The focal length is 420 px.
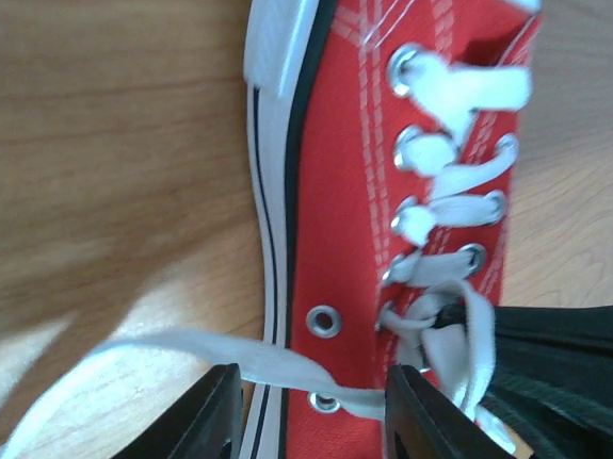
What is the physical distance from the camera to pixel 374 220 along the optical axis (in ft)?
0.300

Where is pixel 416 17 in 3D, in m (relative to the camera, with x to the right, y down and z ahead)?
(0.022, -0.043, 0.085)

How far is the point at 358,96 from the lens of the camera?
3.39 inches

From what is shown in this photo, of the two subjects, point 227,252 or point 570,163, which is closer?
point 227,252

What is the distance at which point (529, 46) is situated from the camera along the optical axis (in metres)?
0.110

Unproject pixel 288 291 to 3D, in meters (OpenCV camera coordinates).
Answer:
(-0.005, 0.016, 0.105)

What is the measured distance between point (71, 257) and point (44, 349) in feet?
0.080

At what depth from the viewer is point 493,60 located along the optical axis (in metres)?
0.106

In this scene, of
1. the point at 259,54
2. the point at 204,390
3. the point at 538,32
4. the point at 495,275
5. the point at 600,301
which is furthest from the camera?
the point at 600,301

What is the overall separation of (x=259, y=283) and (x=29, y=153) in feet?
0.232

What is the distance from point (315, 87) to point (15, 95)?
6.2 cm

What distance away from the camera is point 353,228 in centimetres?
9.2

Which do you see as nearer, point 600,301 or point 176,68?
point 176,68

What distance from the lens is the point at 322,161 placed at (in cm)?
9.1

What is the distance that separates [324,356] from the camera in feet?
0.327

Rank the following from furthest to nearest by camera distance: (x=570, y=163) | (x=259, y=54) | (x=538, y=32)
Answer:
(x=570, y=163), (x=538, y=32), (x=259, y=54)

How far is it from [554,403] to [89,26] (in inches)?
5.18

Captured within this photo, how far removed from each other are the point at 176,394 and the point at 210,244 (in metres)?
0.048

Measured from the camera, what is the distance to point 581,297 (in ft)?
0.958

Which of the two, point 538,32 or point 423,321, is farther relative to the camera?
point 538,32

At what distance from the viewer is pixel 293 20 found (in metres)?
0.088

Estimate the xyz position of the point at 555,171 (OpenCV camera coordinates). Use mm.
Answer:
(135, -31, 224)

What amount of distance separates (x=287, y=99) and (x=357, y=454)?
89 mm
